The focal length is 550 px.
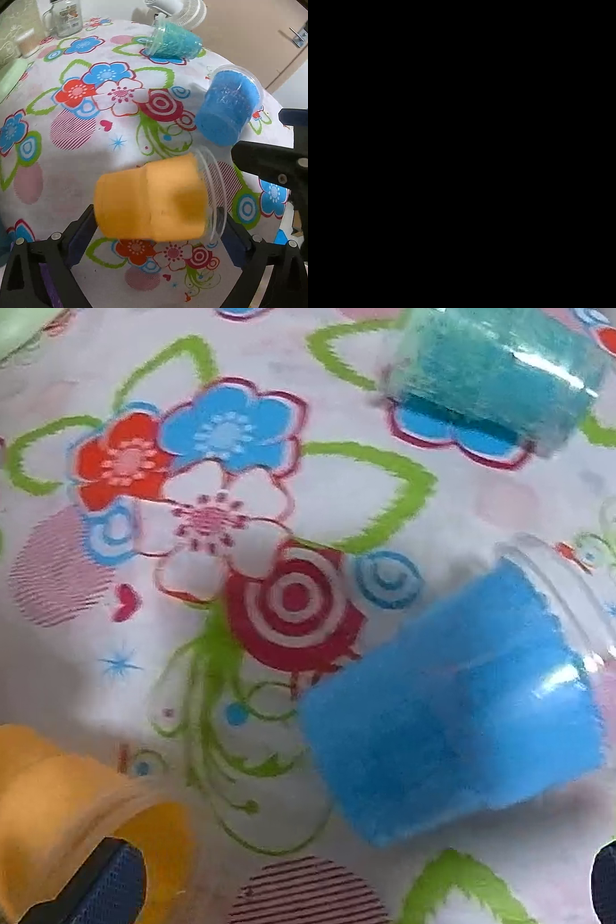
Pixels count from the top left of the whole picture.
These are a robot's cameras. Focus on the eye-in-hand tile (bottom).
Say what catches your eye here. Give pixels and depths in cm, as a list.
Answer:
- blue cup (444,705): 12.8 cm

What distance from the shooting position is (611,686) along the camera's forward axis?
0.116 m

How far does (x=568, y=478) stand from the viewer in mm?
218

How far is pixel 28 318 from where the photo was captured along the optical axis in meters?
0.331

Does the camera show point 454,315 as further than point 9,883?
Yes

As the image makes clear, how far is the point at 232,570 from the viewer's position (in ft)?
0.730

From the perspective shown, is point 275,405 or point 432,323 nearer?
point 432,323

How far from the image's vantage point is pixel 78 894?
0.084 m

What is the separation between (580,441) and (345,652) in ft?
0.492

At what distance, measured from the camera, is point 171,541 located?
0.767 ft

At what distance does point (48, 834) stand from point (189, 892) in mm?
72

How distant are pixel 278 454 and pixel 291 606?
0.077 meters

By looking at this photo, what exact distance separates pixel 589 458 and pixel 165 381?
220 millimetres

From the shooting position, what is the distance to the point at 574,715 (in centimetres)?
11.9

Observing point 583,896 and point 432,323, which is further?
point 432,323

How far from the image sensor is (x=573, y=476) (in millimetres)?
218

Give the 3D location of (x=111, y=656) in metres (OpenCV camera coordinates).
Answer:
(-0.081, 0.015, 0.217)

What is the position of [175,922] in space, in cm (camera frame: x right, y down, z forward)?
(-5.0, 10.8, 17.2)
